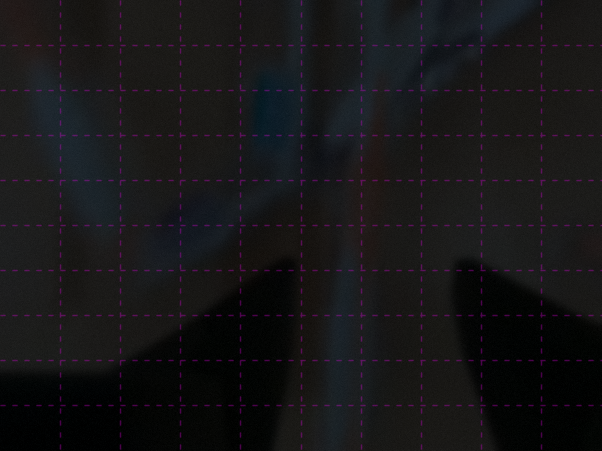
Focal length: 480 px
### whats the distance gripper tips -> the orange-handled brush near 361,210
approx. 4.3cm

